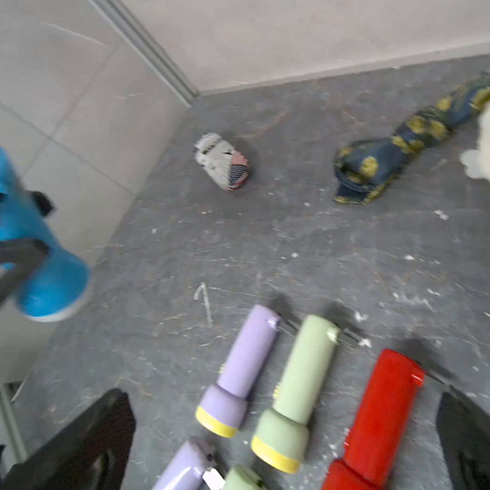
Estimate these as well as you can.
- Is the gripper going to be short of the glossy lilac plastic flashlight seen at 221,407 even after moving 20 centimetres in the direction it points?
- No
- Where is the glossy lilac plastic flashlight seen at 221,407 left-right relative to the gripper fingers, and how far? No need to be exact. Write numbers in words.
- Seven centimetres to the left
